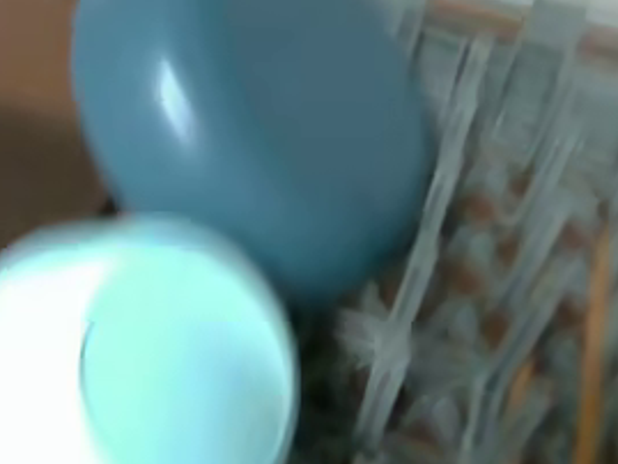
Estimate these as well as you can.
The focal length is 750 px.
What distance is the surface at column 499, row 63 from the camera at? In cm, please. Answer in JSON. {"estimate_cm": 48.0}
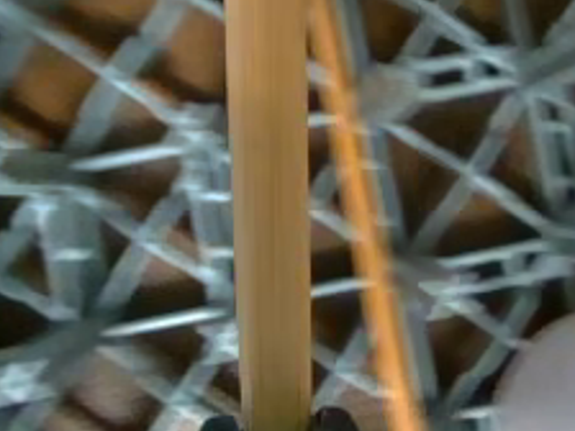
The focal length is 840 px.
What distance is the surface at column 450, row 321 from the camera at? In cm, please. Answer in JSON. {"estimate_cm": 28.2}
